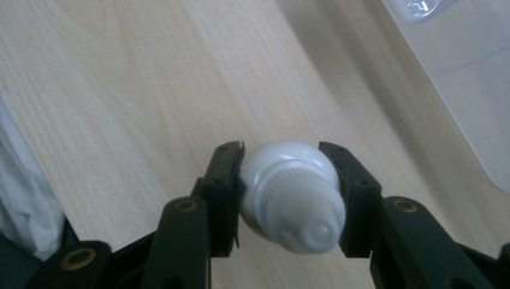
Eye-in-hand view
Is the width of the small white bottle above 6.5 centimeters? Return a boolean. false
